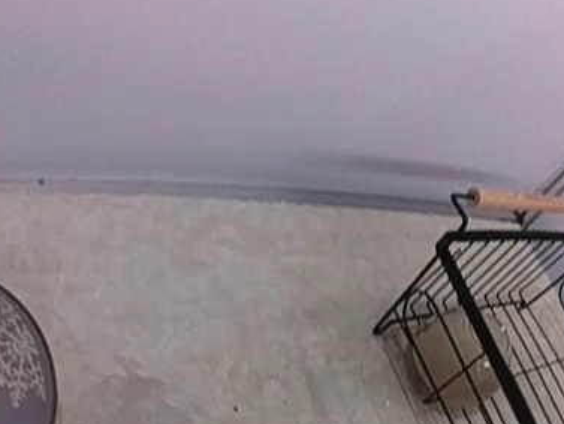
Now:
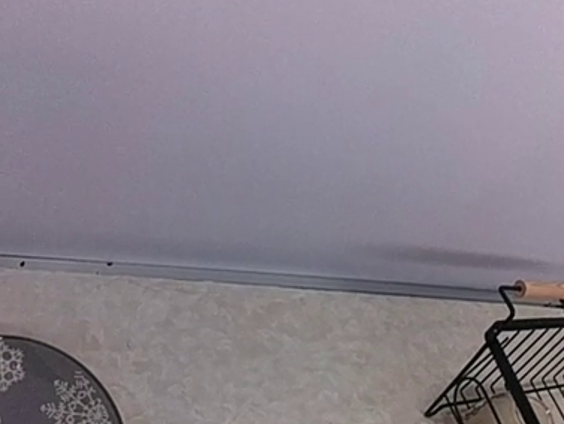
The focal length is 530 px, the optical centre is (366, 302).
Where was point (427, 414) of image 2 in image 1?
[375, 330]
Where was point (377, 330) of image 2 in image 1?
[323, 242]
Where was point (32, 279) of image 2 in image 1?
out of view
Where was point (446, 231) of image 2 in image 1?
[396, 139]
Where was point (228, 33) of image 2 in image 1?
out of view
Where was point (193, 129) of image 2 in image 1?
[123, 33]
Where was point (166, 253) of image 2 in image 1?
[100, 168]
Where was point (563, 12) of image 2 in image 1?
out of view
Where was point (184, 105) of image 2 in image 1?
[113, 8]
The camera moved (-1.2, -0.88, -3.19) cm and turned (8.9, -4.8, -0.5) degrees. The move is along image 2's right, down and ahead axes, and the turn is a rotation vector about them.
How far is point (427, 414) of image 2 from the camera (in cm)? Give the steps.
In image 1: (375, 330)
Lens distortion: small
With the camera's turn undone = (375, 330) rotated by (-8.9, 4.8, 0.5) degrees = (420, 415)
Parallax in x = 420 − 427 = -7 px, too small to triangulate
Depth by eye ≈ 60.5 cm
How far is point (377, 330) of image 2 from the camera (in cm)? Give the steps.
In image 1: (323, 242)
Lens distortion: small
With the camera's turn undone = (323, 242) rotated by (-8.9, 4.8, 0.5) degrees = (368, 325)
Parallax in x = 368 − 377 = -9 px, too small to triangulate
Depth by eye ≈ 66.6 cm
